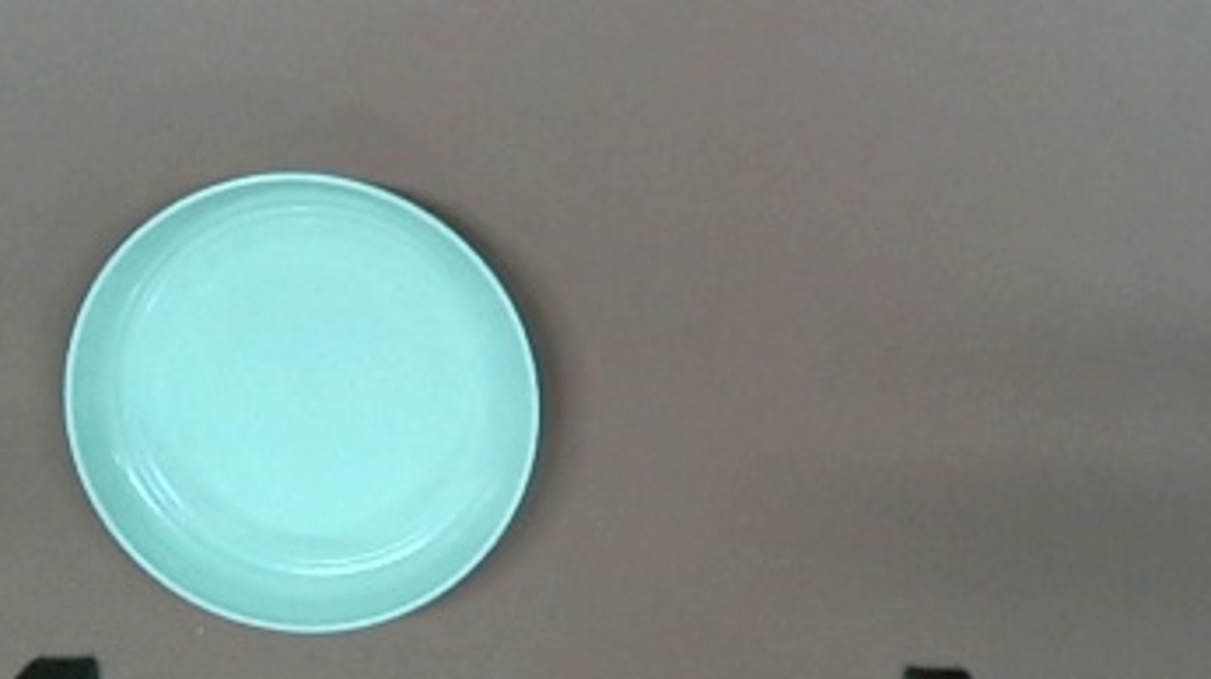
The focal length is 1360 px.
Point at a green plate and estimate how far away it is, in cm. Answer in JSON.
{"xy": [306, 397], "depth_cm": 58.5}
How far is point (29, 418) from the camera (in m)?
0.594
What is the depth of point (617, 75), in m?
0.568
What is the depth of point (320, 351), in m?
0.582
